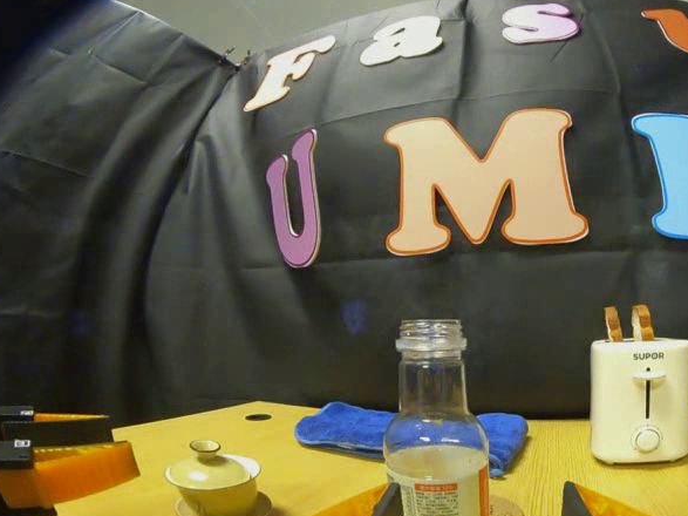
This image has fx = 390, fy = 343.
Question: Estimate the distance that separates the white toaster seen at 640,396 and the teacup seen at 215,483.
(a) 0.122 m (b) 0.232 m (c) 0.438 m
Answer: c

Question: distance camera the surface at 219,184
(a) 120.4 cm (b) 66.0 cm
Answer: a

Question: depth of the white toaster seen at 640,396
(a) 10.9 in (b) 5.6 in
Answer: a

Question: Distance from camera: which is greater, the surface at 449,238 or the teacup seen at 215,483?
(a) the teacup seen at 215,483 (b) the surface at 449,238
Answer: b

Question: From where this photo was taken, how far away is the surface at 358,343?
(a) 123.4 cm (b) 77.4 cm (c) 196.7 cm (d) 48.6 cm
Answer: b

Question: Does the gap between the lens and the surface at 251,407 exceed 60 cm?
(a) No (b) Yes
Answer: b

